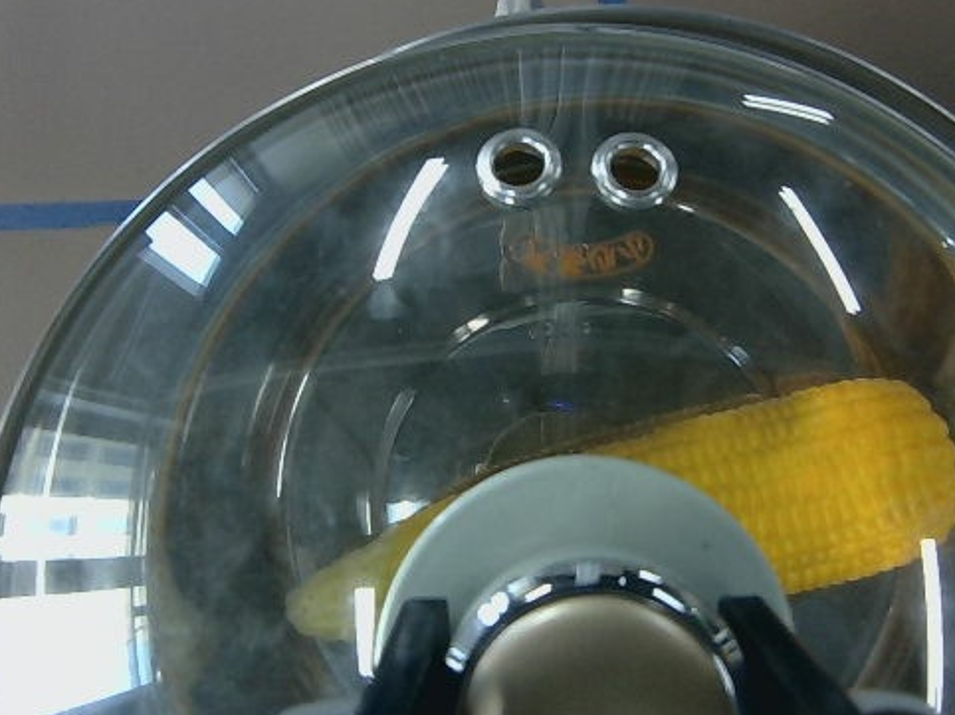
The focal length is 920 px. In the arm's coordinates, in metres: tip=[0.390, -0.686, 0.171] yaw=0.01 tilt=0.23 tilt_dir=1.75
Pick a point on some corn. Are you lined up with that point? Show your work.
Corn: pixel (837, 474)
Spot straight below the gripper: (583, 645)
Offset right in the image ≈ 0.066 m
Offset up in the image ≈ 0.024 m
Image right, in the arm's axes = (cos(yaw), sin(yaw)) = (cos(0.01), sin(0.01)) = (1.000, 0.010)
Image up, in the arm's axes = (-sin(yaw), cos(yaw)) = (-0.010, 1.000)
Move = offset right × image right + offset up × image up = 0.066 × (1.000, 0.010) + 0.024 × (-0.010, 1.000) = (0.066, 0.025) m
Target = tip + move = (0.390, -0.686) + (0.066, 0.025) = (0.456, -0.661) m
Distance to move = √(0.066² + 0.025²) = 0.071 m
Lined up (within 0.02 m)? 0.071 ≥ 0.02, so no
